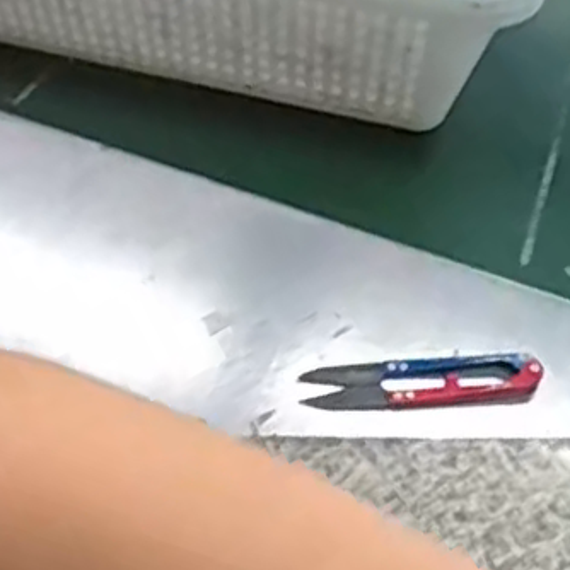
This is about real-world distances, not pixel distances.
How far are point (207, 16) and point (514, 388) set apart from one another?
0.273 m

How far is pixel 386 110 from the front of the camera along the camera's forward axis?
1.995ft

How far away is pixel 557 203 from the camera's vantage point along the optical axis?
0.591 m

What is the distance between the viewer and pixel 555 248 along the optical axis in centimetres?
56.6

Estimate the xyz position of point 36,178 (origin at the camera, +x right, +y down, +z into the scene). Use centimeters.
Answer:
(-13.4, -5.8, 53.9)

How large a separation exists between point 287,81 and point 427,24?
10.7 cm

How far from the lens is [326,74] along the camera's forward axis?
585 mm

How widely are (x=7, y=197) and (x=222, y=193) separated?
118 millimetres

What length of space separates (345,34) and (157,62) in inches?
5.37

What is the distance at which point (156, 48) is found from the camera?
0.612 metres

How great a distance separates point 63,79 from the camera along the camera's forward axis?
0.635 m

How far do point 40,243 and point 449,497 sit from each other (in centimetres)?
24.5

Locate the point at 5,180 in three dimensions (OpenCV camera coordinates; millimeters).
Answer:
(-151, -57, 540)

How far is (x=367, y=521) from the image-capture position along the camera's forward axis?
9.59 inches

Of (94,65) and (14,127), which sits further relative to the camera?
(94,65)

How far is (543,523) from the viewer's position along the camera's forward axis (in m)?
0.401

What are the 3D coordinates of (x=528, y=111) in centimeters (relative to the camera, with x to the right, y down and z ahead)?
(15.6, -11.1, 63.9)

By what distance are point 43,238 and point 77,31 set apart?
0.523 ft

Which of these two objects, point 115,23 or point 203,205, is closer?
point 203,205

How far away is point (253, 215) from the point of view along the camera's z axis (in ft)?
1.653
